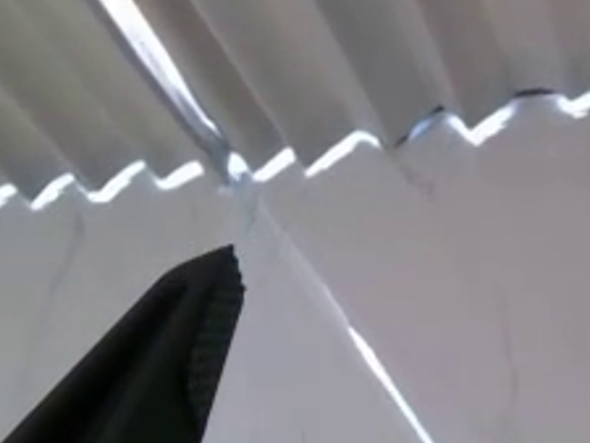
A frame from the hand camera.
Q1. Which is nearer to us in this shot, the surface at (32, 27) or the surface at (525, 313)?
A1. Looks like the surface at (525, 313).

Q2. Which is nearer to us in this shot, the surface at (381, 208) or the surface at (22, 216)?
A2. Looks like the surface at (381, 208).

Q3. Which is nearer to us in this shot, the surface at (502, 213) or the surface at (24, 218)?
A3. Looks like the surface at (502, 213).

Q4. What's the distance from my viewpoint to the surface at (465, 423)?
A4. 106 cm.

